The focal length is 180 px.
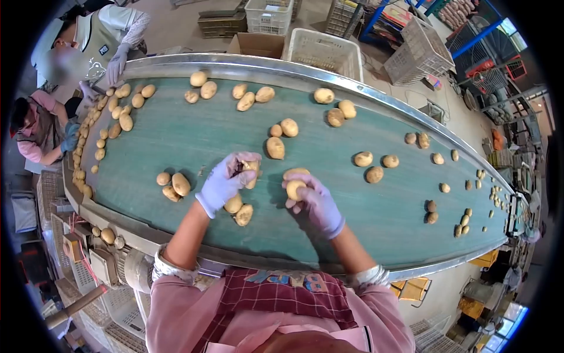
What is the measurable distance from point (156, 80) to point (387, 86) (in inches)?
87.17

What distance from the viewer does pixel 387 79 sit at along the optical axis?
1.689 meters

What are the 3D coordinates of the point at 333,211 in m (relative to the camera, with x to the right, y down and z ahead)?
(0.106, 0.073, 0.365)

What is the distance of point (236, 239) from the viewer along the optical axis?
44.0 cm

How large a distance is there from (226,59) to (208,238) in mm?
493

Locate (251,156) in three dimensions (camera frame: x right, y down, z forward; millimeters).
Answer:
(-59, -38, 343)

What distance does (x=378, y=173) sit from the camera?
467mm

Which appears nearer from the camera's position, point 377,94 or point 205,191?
point 205,191

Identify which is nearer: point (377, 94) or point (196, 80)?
point (196, 80)

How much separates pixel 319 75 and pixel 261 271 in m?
0.509

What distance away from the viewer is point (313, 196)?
1.181 ft

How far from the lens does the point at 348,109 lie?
46.3 centimetres

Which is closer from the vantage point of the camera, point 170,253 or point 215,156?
point 170,253

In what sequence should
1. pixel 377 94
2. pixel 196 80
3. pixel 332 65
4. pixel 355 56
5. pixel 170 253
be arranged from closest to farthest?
pixel 170 253 → pixel 196 80 → pixel 377 94 → pixel 355 56 → pixel 332 65

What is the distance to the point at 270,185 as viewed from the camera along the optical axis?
46.2cm

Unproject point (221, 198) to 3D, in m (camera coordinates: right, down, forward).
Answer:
(-0.113, 0.040, 0.324)

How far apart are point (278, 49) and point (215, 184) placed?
880 mm

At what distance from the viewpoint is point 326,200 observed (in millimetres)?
369

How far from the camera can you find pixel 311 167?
48.0 cm

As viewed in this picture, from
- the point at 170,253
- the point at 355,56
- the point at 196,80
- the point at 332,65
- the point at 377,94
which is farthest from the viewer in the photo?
the point at 332,65

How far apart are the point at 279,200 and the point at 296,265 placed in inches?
7.15

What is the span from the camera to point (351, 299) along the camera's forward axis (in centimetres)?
23.8

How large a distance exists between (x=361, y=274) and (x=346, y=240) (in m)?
0.095
